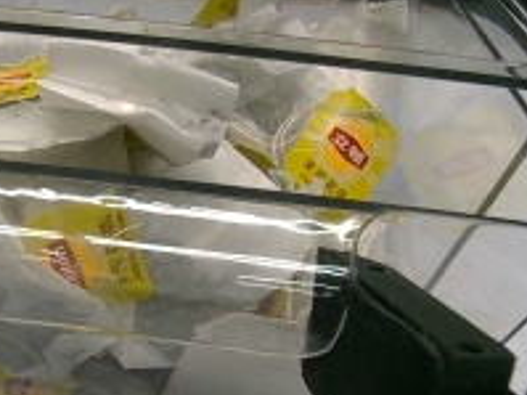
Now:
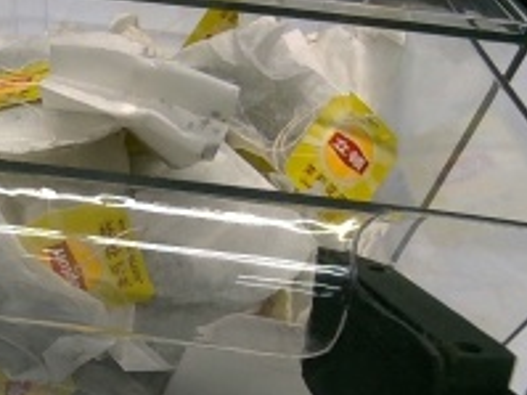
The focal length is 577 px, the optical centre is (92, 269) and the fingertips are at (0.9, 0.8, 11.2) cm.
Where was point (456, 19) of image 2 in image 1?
[494, 67]
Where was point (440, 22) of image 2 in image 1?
[474, 70]
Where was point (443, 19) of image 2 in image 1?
[477, 67]
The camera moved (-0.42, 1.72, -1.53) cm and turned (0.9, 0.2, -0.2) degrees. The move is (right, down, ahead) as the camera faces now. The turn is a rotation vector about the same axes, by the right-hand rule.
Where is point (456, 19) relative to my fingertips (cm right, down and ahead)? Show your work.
In image 1: (494, 67)
Lens distortion: small
Without the rotation = (494, 67) rotated by (-0.9, -0.2, 0.2) degrees = (490, 79)
Parallax in y = 79 - 19 = 60 px
Pixels from centre = 79 - 269 = -190 px
Depth = (focal length * move down - pixels from centre * move ahead) / parallax = (577 * 1.72 - (-190) * (-1.53)) / 60 = (992.44 - 290.7) / 60 = 701.74 / 60 = 11.7 cm
Right of the camera = (x - centre x) * depth / focal length = (456 - 92) * 11.7 / 577 = 7.4 cm
Down from the camera = (y - centre y) * depth / focal length = (19 - 269) * 11.7 / 577 = -5.1 cm
From the fingertips = (right, down, depth) - fingertips = (7.4, -5.1, 11.7) - (0.9, 0.8, 11.2) = (6.5, -5.9, 0.5) cm
Would closing now pinch that exact spot? no
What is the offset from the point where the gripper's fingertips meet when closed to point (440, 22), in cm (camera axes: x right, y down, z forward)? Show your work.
In image 1: (474, 70)
Lens distortion: small
Without the rotation = (474, 70) rotated by (-0.9, -0.2, 0.2) degrees = (470, 82)
Parallax in y = 82 - 22 = 60 px
Pixels from centre = 82 - 269 = -187 px
Depth = (focal length * move down - pixels from centre * move ahead) / parallax = (577 * 1.72 - (-187) * (-1.53)) / 60 = (992.44 - 286.11) / 60 = 706.33 / 60 = 11.8 cm
Right of the camera = (x - centre x) * depth / focal length = (440 - 92) * 11.8 / 577 = 7.1 cm
Down from the camera = (y - centre y) * depth / focal length = (22 - 269) * 11.8 / 577 = -5.1 cm
From the fingertips = (right, down, depth) - fingertips = (7.1, -5.1, 11.8) - (0.9, 0.8, 11.2) = (6.2, -5.9, 0.6) cm
Would closing now pinch that exact spot? no
